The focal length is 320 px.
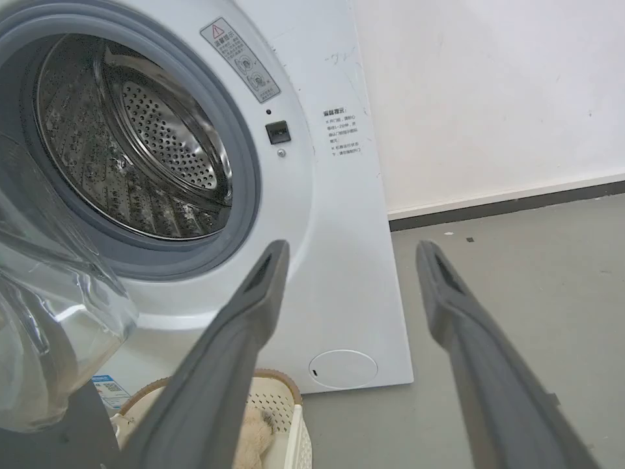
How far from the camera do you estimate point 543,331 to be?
1.854ft

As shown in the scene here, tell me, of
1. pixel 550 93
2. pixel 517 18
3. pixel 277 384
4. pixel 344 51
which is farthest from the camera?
pixel 550 93

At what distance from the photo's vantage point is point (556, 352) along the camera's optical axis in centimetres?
52.8

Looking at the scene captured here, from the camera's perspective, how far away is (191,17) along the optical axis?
29.4cm

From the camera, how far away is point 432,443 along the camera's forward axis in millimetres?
477

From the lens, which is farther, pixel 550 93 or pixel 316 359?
pixel 550 93

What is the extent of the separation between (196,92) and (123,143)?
0.546 m

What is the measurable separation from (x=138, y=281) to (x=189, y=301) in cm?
7.7

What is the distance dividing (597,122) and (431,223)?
48.7 cm

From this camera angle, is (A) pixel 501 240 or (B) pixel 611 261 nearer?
(B) pixel 611 261

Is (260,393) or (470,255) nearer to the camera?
(260,393)

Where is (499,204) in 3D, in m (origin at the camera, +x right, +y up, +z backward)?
(0.540, 0.086, -0.870)

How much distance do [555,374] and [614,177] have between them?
64.2cm

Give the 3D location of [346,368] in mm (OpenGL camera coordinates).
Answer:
(55, -222, -525)

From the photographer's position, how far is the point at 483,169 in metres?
0.819

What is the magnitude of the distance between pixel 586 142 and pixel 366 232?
0.780m

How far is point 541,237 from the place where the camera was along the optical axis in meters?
0.773

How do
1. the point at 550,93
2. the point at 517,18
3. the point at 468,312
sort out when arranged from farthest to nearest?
the point at 550,93 > the point at 517,18 > the point at 468,312

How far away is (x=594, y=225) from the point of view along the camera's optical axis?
74.7 cm

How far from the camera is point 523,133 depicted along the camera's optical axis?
0.753m

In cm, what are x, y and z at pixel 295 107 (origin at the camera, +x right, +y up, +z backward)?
(-1.7, 12.8, -32.3)

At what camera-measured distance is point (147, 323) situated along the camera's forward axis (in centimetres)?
51.6

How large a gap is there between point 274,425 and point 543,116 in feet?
2.958
